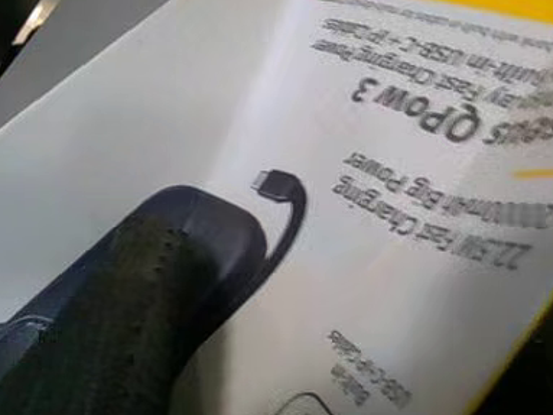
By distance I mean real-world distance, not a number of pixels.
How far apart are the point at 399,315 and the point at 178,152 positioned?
0.222 ft

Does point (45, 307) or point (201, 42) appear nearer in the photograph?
point (45, 307)

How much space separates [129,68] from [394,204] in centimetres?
6.9

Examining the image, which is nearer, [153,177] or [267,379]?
[267,379]

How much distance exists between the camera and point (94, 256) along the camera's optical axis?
0.110 metres

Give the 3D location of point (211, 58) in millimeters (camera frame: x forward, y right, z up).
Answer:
(133, -15, 34)

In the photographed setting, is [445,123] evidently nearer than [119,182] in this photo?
Yes

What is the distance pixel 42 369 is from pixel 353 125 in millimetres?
66

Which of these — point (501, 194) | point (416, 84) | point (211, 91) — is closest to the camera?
point (501, 194)

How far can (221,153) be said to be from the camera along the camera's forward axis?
126 mm

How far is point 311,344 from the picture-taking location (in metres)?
0.080

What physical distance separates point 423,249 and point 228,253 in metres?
0.037

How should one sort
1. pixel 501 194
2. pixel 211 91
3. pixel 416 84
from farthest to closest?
1. pixel 211 91
2. pixel 416 84
3. pixel 501 194

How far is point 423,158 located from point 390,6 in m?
0.041

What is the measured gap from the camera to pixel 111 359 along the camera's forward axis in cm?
6.3

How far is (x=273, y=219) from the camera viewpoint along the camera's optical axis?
4.30 inches

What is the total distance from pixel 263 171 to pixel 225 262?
2.4cm

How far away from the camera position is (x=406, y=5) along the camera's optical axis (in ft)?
0.373

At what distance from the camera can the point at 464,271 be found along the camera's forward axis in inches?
2.83

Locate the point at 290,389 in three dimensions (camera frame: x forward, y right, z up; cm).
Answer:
(7.7, 0.2, -2.4)

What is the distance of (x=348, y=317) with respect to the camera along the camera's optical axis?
80 mm

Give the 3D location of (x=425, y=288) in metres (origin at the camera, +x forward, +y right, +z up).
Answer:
(0.075, 0.019, -0.010)

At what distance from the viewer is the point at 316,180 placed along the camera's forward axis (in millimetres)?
108
